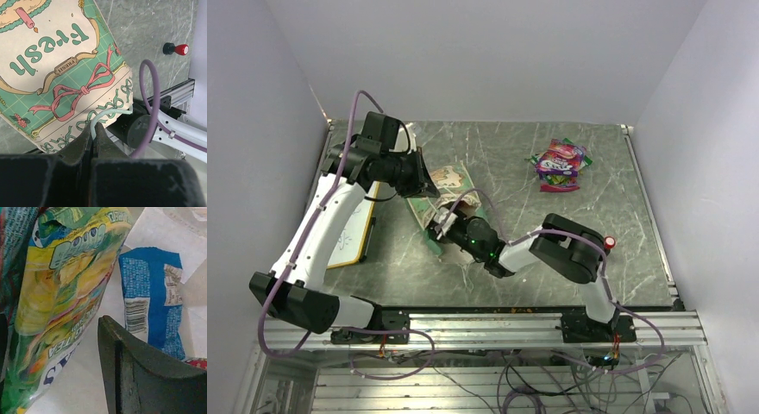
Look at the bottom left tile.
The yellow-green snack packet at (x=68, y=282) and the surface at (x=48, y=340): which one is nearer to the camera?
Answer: the yellow-green snack packet at (x=68, y=282)
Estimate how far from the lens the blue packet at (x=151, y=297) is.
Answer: 0.239 meters
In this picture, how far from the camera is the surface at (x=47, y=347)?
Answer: 0.158 meters
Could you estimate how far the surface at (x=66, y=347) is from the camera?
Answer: 0.187 meters
